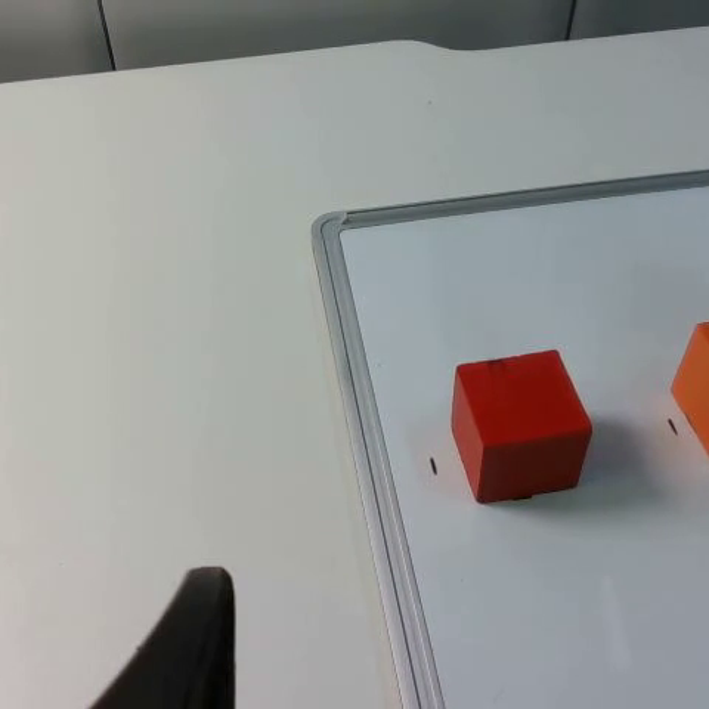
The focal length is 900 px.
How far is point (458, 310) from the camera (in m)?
0.54
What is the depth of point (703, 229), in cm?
57.0
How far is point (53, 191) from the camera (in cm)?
64.1
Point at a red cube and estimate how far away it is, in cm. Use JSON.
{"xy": [522, 426], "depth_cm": 41.0}
